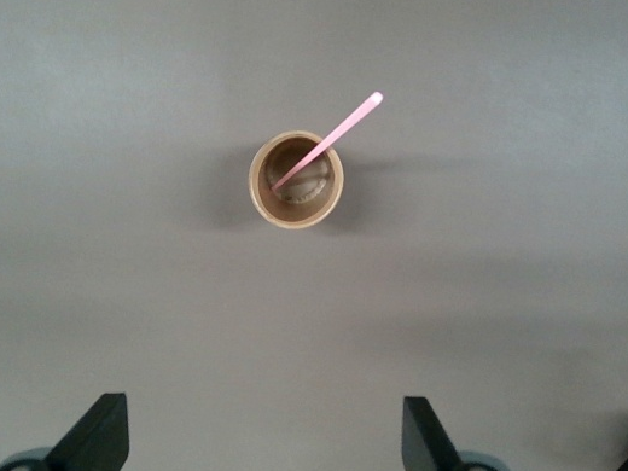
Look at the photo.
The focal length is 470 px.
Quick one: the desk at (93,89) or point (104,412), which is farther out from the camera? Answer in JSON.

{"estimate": "desk at (93,89)"}

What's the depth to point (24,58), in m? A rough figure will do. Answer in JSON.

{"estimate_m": 0.49}

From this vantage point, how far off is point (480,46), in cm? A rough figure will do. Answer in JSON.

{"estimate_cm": 50}

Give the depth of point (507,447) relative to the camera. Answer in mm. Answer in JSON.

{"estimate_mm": 585}

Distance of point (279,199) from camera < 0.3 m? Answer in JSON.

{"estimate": false}

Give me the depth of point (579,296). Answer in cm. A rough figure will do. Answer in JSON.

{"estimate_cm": 55}

